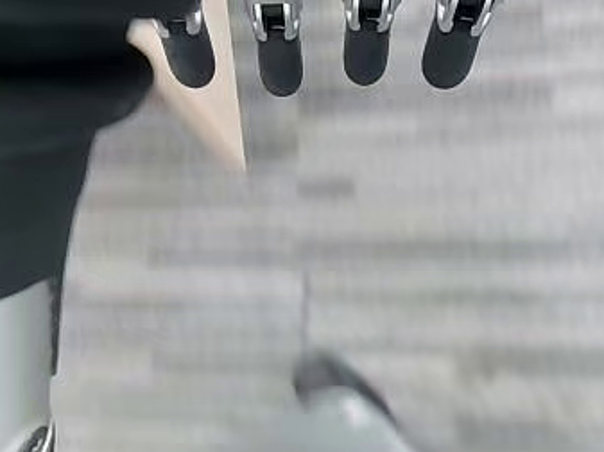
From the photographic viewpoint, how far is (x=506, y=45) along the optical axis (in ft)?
2.082

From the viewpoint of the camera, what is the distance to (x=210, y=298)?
25.06 inches

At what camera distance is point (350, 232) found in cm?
62.0

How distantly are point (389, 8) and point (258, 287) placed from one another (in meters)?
0.483

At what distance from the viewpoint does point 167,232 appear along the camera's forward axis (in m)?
0.656

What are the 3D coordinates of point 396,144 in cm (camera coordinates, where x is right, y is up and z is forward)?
(10.3, 9.0, 63.1)

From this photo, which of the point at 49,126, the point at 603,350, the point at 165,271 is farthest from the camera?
the point at 165,271

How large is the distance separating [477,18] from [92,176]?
1.996ft

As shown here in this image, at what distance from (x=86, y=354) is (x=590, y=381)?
53.0 centimetres

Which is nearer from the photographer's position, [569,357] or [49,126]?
[49,126]

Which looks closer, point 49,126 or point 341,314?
point 49,126

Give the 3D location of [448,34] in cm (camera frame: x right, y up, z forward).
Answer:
(4.2, 5.5, 16.7)

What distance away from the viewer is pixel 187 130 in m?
0.674

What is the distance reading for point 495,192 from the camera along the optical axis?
607 millimetres

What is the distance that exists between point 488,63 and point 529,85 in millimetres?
48

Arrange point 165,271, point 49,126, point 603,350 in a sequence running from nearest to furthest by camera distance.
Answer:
1. point 49,126
2. point 603,350
3. point 165,271

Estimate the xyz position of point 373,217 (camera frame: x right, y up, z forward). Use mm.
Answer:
(76, 9, 620)

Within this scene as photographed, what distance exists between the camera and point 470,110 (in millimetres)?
626

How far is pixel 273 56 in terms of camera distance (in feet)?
0.567

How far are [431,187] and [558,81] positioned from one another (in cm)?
17.2

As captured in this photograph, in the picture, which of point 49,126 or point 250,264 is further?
point 250,264

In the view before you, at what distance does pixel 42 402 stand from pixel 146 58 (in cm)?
5.0

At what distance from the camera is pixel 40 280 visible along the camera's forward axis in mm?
67
